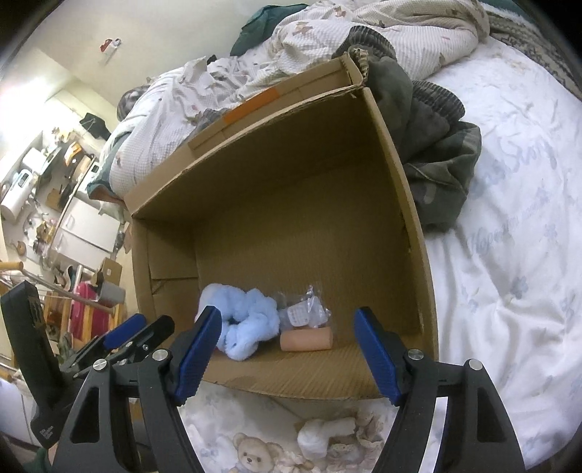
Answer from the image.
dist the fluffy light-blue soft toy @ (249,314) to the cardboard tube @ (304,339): 0.061 metres
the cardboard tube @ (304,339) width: 0.022 metres
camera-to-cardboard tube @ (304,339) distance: 0.201 metres
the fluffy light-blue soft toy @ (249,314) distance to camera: 0.220 metres
